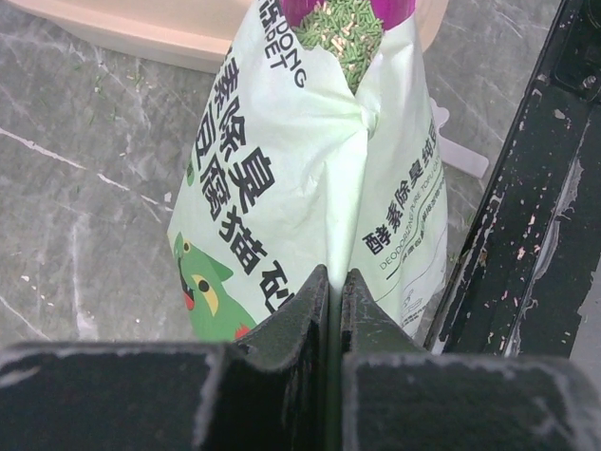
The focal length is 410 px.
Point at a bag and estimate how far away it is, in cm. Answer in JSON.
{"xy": [312, 187], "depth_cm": 15.8}
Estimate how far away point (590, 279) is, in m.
0.372
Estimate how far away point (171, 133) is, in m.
0.366
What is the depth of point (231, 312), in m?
0.203
